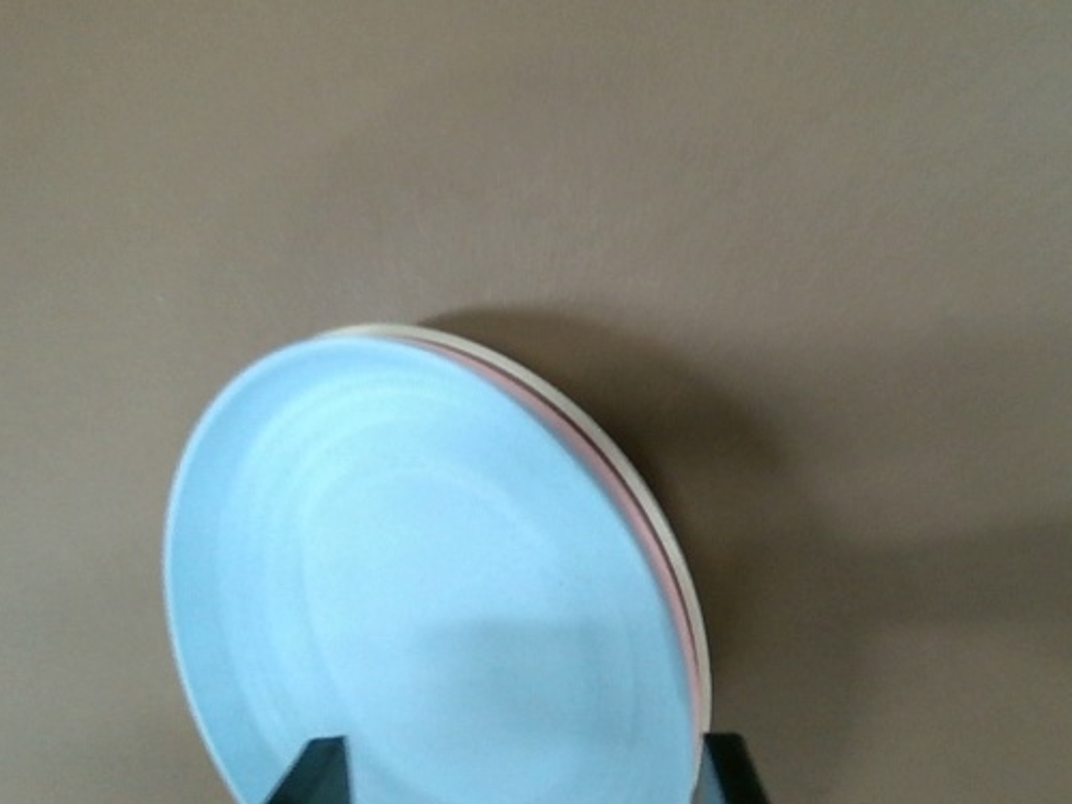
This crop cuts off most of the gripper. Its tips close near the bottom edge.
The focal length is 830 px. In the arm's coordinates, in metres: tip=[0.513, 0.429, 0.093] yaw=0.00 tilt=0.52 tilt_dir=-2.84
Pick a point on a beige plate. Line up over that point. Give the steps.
Beige plate: at (685, 575)
Spot straight below the gripper: (651, 636)
Gap right in the image ≈ 0.007 m
Gap up in the image ≈ 0.016 m
Image right, in the arm's axes = (cos(yaw), sin(yaw)) = (cos(0.00), sin(0.00)) = (1.000, 0.000)
Image up, in the arm's axes = (-sin(yaw), cos(yaw)) = (0.000, 1.000)
Move = gap right × image right + gap up × image up = 0.007 × (1.000, 0.000) + 0.016 × (0.000, 1.000) = (0.007, 0.016) m
Target = tip + move = (0.513, 0.429) + (0.007, 0.016) = (0.520, 0.445) m
Distance to move = √(0.007² + 0.016²) = 0.017 m
Lined up before the move (within 0.02 m)? 0.017 < 0.02, so yes
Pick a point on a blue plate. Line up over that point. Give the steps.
Blue plate: at (425, 635)
Spot straight below the gripper: (651, 636)
Gap right in the image ≈ -0.075 m
Gap up in the image ≈ -0.017 m
Image right, in the arm's axes = (cos(yaw), sin(yaw)) = (cos(0.00), sin(0.00)) = (1.000, 0.000)
Image up, in the arm's axes = (-sin(yaw), cos(yaw)) = (0.000, 1.000)
Move = gap right × image right + gap up × image up = -0.075 × (1.000, 0.000) + (-0.017) × (0.000, 1.000) = (-0.075, -0.017) m
Target = tip + move = (0.513, 0.429) + (-0.075, -0.017) = (0.438, 0.412) m
Distance to move = √((-0.075)² + (-0.017)²) = 0.077 m
Lined up before the move (within 0.02 m)? 0.077 ≥ 0.02, so no
